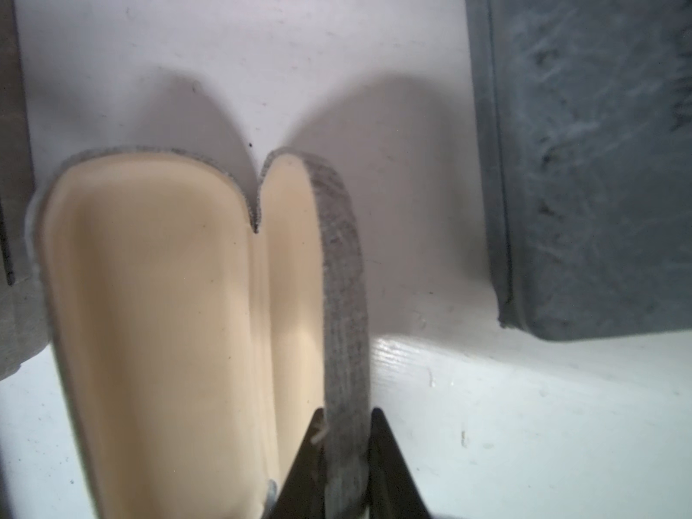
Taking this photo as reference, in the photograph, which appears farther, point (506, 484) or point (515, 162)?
point (506, 484)

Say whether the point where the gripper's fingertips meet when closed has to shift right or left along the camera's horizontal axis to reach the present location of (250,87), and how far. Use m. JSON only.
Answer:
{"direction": "left", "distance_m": 0.034}

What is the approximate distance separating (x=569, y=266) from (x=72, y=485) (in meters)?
0.268

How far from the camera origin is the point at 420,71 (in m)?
0.095

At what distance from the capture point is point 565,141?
2.67 inches

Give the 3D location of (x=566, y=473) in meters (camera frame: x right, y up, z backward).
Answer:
(0.096, -0.087, -0.128)

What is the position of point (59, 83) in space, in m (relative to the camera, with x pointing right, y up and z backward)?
(-0.110, 0.063, -0.110)

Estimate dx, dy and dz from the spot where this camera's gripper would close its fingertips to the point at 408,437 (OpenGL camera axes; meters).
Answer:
(0.028, -0.025, -0.037)

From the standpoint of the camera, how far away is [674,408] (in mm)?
114

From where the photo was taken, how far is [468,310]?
0.375 ft

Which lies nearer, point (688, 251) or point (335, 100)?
point (688, 251)

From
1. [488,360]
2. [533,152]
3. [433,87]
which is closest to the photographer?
[533,152]

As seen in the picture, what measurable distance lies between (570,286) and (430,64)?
0.075 meters

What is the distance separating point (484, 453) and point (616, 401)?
0.181ft

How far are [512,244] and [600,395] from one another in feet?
0.276

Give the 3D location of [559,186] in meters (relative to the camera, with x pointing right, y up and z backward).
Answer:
(0.051, 0.016, -0.070)

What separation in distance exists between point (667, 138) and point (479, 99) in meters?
0.045

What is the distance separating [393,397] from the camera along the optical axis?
0.421 ft

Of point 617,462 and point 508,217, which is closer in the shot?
point 508,217

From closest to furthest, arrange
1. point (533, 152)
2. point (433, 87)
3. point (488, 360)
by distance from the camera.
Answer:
1. point (533, 152)
2. point (433, 87)
3. point (488, 360)

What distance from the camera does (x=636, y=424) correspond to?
11.8cm

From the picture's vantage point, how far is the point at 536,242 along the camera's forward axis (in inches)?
2.93

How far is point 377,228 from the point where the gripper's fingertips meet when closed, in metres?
0.064

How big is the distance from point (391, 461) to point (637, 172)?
0.086 m

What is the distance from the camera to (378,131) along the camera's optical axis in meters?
0.101

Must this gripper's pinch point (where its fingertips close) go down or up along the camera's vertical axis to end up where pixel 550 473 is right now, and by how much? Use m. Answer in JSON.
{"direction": "down", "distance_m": 0.037}

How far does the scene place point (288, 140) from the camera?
105 mm
